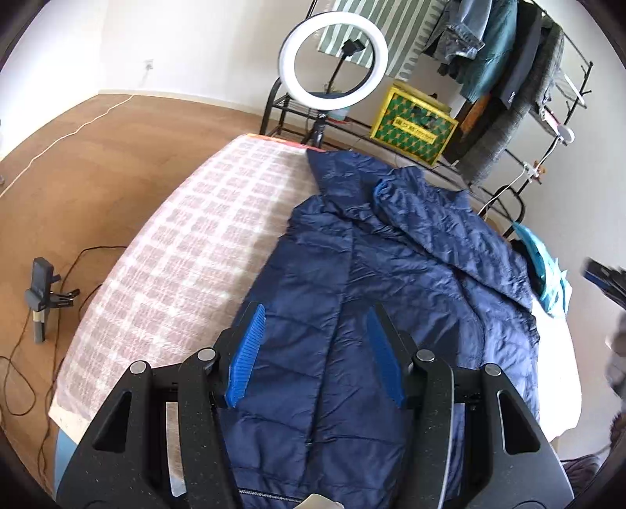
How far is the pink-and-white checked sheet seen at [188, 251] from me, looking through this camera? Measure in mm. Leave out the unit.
281
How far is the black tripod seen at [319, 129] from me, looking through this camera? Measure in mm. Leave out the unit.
544
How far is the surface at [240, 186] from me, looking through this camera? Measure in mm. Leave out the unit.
387
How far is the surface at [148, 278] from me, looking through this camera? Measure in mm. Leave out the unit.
241
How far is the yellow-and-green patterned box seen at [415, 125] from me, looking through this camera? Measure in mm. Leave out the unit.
854
